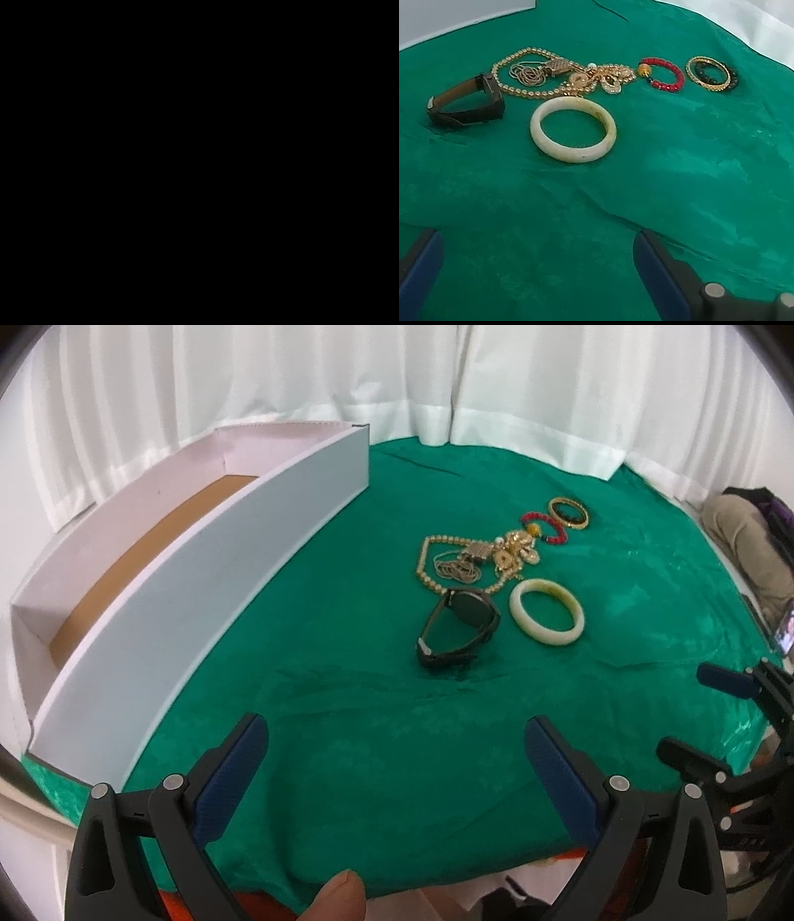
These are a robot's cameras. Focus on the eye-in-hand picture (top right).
The surface at (573,72) is at a depth of 32.0 cm.
Of the surface at (617,123) and the surface at (428,249), the one farther from the camera is the surface at (617,123).
Comparing the surface at (754,242) with the surface at (450,291), the nearer to the camera is the surface at (450,291).
